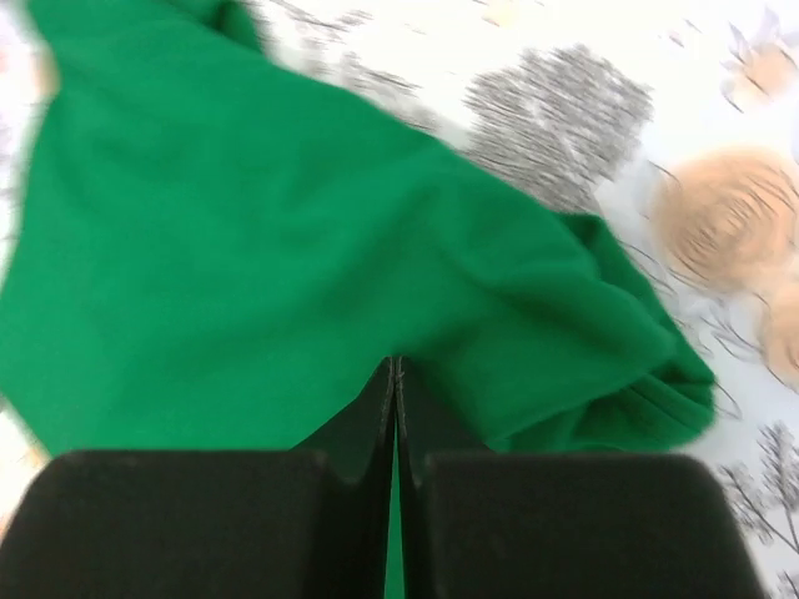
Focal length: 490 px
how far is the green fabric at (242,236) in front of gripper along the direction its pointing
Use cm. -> 4.9cm.
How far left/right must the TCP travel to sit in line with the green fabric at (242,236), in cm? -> Left by 5.5cm.
